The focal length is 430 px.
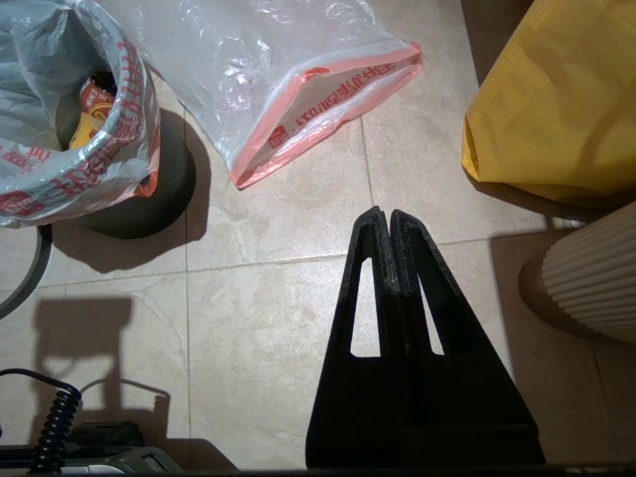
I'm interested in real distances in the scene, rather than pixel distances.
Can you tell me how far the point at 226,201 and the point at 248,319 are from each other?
197 millimetres

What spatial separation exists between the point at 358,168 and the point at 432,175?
4.83 inches

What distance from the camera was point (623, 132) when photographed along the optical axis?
43.9 centimetres

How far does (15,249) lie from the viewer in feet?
2.37

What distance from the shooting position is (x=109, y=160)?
18.38 inches

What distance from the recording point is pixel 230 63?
2.194 feet

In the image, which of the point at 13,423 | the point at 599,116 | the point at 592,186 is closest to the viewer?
the point at 599,116

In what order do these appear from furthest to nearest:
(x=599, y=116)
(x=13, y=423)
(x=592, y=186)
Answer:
1. (x=13, y=423)
2. (x=592, y=186)
3. (x=599, y=116)

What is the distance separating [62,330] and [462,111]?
0.73 meters

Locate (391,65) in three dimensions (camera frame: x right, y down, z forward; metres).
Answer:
(0.122, -0.288, 0.703)

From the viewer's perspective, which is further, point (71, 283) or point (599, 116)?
point (71, 283)

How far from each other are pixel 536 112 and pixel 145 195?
1.599 ft

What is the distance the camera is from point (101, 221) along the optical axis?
2.120 feet

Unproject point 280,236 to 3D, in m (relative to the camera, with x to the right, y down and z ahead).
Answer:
(-0.060, -0.003, 0.692)

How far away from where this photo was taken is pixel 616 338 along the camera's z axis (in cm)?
54.1

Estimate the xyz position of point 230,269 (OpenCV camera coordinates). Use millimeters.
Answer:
(-137, 49, 686)

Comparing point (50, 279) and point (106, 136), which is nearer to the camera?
point (106, 136)

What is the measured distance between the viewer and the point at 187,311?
675 mm

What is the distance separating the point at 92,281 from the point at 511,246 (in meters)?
0.67

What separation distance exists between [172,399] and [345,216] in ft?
1.24

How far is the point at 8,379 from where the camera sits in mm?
677

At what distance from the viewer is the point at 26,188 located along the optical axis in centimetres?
44.1

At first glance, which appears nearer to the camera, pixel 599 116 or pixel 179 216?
pixel 599 116
